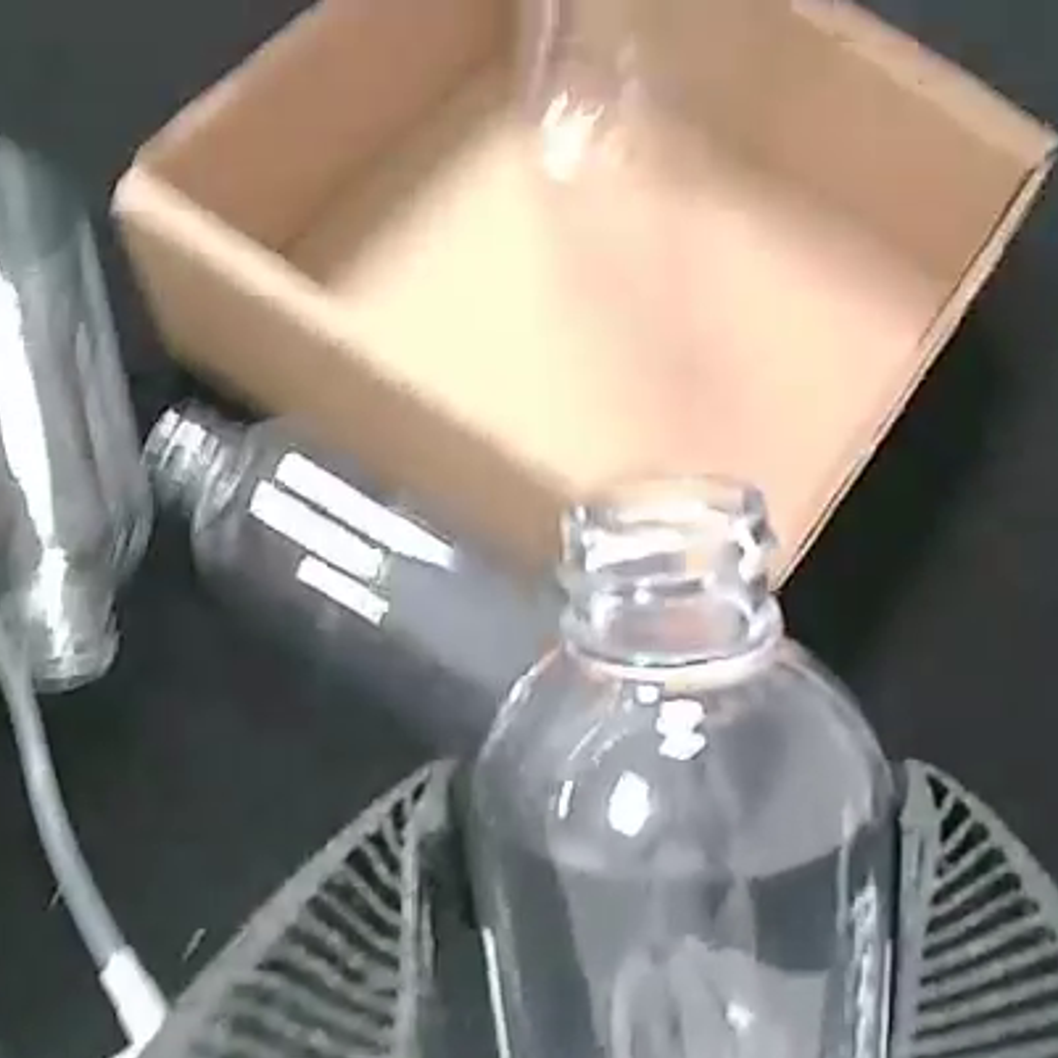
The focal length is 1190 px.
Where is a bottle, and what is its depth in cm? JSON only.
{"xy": [328, 560], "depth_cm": 24.9}
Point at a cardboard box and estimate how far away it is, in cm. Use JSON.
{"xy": [357, 249], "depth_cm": 31.1}
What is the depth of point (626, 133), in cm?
33.9
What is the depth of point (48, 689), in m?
0.250
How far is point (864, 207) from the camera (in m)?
0.323
